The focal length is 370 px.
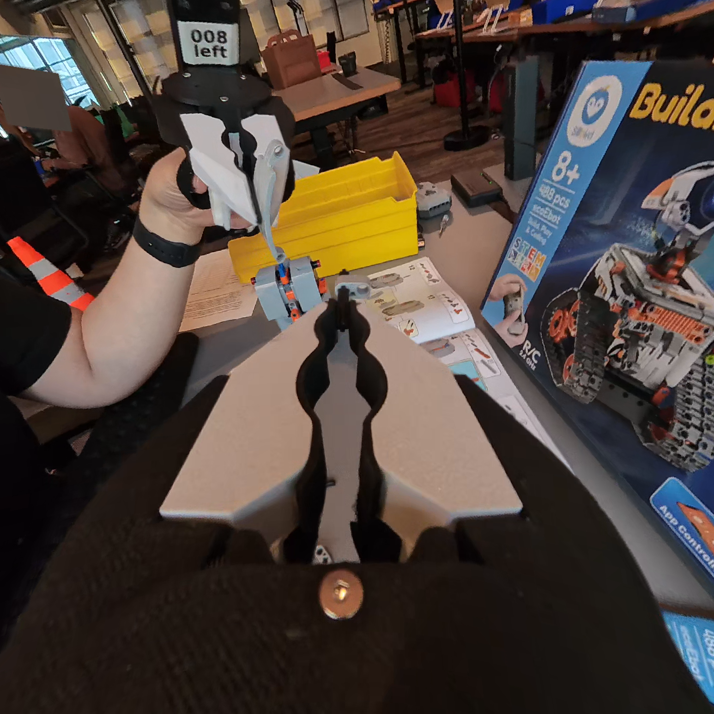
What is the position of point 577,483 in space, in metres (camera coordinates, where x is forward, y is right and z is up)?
(0.072, 0.041, -0.023)

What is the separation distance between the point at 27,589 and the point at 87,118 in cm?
361.0

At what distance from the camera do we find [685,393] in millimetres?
213

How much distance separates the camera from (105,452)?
38.9 cm

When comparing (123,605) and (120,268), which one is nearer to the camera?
(123,605)

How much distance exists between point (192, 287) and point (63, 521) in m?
0.45

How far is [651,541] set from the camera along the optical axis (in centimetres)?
24.5

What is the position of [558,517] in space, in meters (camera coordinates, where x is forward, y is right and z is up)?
(0.066, 0.034, -0.027)

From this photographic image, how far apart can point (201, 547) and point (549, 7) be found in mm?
3060

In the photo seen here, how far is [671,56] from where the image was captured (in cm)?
173.9

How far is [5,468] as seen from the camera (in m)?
0.34

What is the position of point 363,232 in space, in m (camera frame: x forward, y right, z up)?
(0.532, 0.008, 0.184)

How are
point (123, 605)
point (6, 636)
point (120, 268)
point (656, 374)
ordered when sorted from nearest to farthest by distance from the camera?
1. point (123, 605)
2. point (656, 374)
3. point (6, 636)
4. point (120, 268)

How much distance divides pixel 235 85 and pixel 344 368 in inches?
10.98

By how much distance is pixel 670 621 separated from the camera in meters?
0.21

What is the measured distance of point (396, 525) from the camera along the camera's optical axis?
0.254ft

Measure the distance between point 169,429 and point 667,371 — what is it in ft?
0.86

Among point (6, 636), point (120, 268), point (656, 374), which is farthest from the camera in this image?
point (120, 268)

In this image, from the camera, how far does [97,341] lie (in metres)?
0.39

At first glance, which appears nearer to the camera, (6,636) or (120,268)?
(6,636)

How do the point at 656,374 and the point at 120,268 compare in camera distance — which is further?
the point at 120,268

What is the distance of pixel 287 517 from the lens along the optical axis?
0.07 m

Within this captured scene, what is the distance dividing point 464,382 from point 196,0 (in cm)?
29.0
